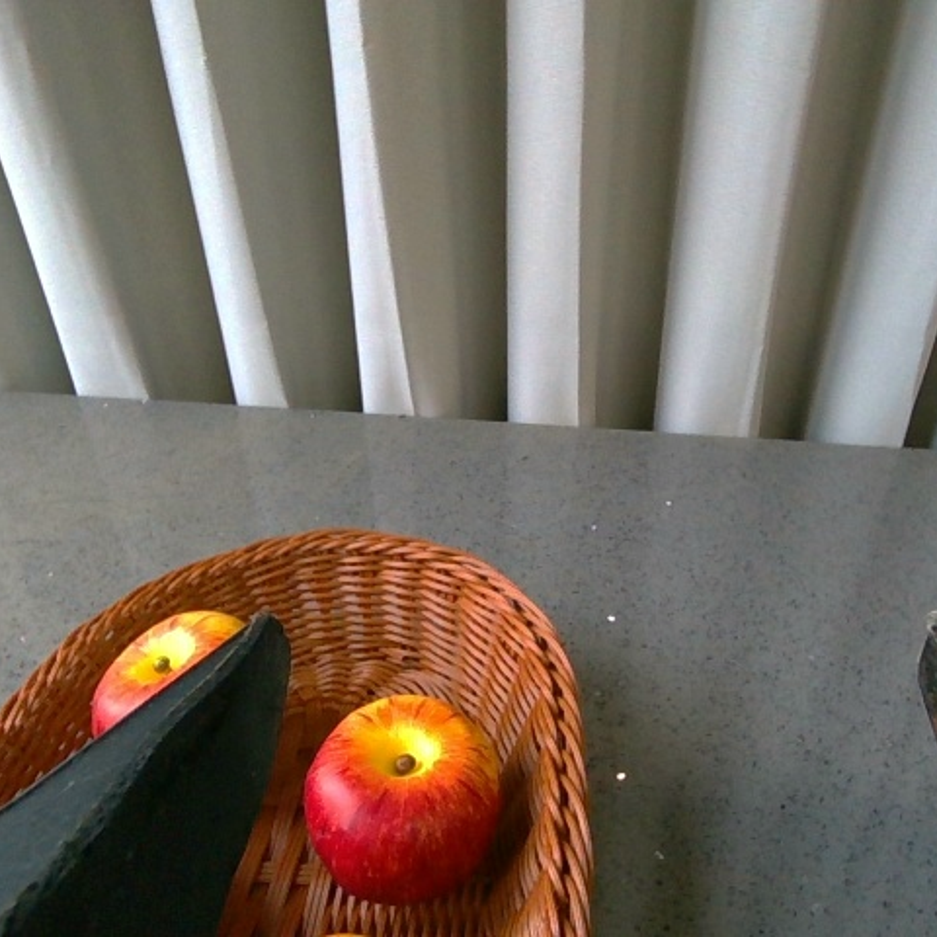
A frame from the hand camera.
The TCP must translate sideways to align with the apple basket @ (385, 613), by 8.3 cm left.
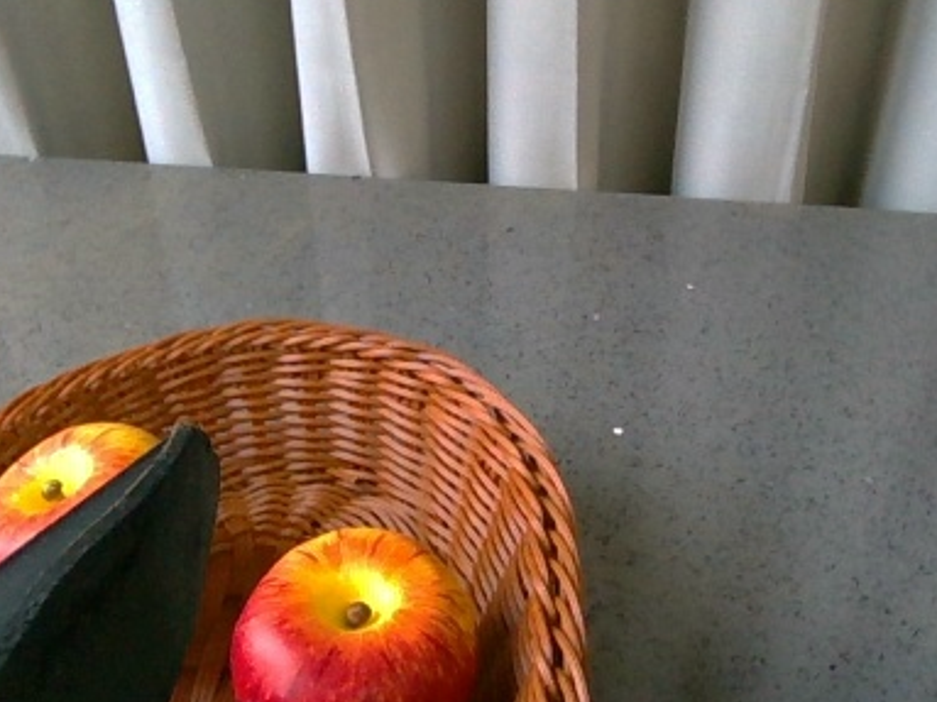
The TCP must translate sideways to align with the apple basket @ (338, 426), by 8.2 cm left.
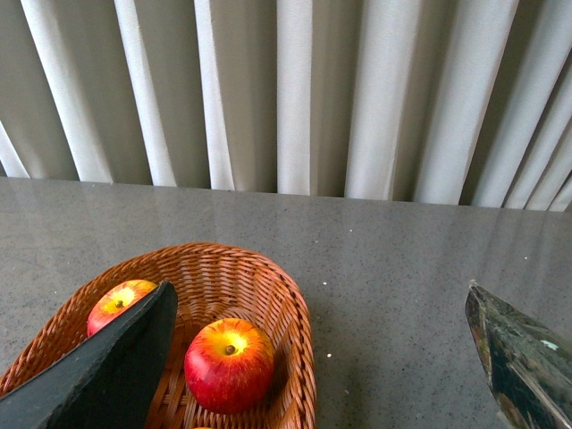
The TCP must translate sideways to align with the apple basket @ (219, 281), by 8.5 cm left.
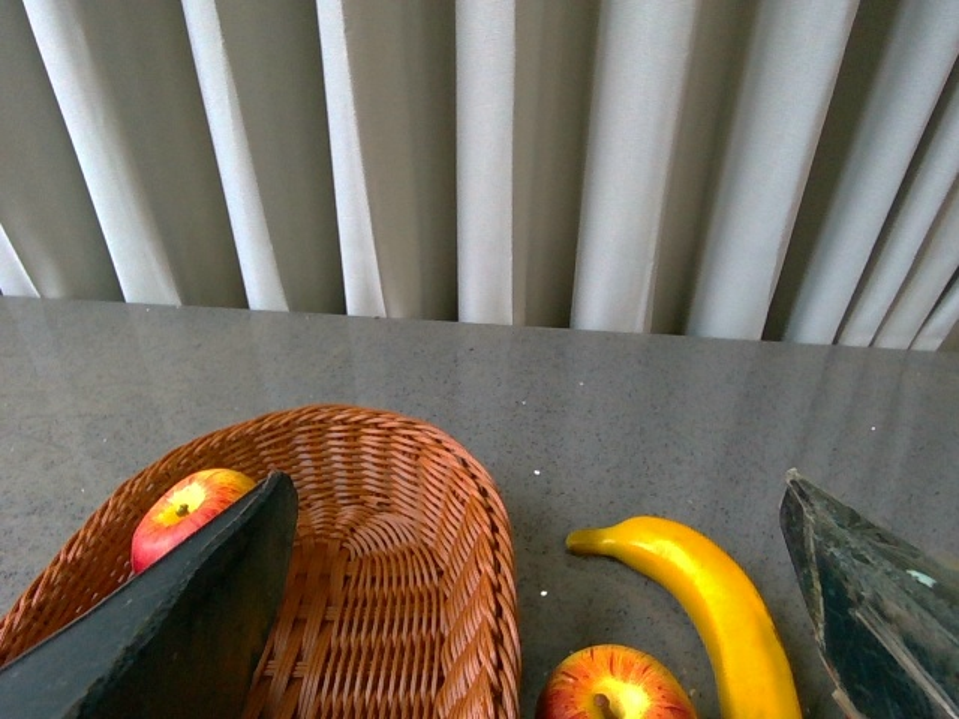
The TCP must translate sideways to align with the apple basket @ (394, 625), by 5.5 cm left.
